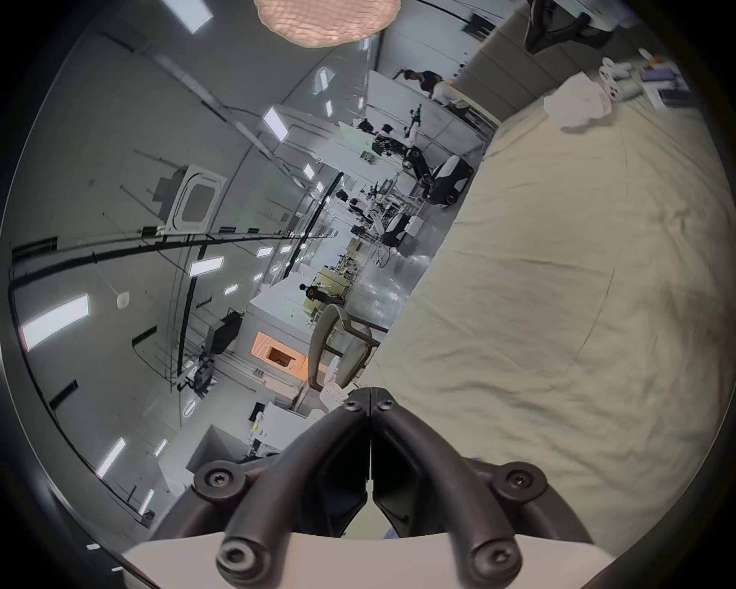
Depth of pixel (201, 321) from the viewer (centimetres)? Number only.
574

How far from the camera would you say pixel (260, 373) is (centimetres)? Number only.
675

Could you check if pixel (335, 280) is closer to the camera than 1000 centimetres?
yep

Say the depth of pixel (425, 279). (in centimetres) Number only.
92

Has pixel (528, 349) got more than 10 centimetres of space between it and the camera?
yep

